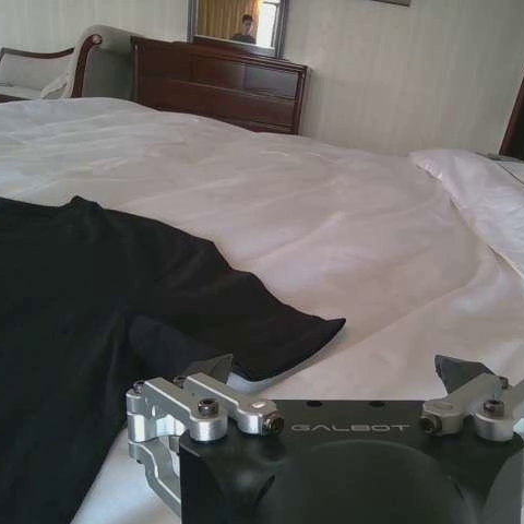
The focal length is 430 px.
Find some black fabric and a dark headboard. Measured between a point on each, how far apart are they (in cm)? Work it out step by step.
Black fabric: pixel (63, 275), depth ≈ 37.6 cm
Dark headboard: pixel (252, 92), depth ≈ 285.1 cm
Gap in the image plane ≈ 117.9 cm
Depth gap = 285.1 - 37.6 = 247.5 cm
Straight-line distance = sqrt(gap in the image plane^2 + depth gap^2) = sqrt(117.9^2 + 247.5^2) = 274.1 cm
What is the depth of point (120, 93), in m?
3.037
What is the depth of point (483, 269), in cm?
58.0
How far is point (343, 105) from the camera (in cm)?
330.6
